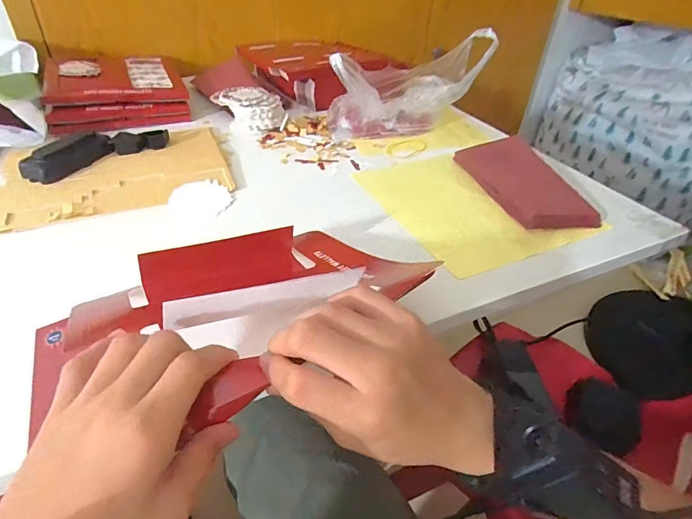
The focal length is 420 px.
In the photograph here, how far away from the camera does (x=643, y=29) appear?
1.195m

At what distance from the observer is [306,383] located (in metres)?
0.188

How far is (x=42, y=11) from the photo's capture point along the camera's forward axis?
0.673 meters

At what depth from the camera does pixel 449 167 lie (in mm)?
556

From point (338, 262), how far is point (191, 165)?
0.922ft

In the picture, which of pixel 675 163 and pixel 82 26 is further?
pixel 675 163

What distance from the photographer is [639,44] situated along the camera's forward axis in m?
1.208

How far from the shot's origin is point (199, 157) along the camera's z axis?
1.766 ft

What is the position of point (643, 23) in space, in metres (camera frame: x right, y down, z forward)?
(0.806, -0.641, 1.182)

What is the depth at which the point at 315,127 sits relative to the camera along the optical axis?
64.1 cm

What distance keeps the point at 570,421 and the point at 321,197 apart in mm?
447

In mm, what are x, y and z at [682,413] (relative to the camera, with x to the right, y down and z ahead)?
(441, 202, 574)

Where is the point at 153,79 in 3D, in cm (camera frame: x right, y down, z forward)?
(-30.7, -28.6, 64.8)

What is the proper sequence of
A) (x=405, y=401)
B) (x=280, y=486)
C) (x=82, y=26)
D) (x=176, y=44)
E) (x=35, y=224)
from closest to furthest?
1. (x=405, y=401)
2. (x=280, y=486)
3. (x=35, y=224)
4. (x=82, y=26)
5. (x=176, y=44)

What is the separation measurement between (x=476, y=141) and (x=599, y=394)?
1.283 feet

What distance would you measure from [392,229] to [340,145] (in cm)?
21.3

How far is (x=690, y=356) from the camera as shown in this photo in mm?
1095

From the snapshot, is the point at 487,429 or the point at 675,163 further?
the point at 675,163

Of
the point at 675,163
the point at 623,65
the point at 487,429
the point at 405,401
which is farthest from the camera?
the point at 623,65

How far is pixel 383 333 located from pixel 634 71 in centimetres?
134.5

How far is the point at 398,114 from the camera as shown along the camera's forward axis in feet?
2.079

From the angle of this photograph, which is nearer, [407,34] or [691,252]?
[407,34]

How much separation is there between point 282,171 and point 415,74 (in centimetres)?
28.8
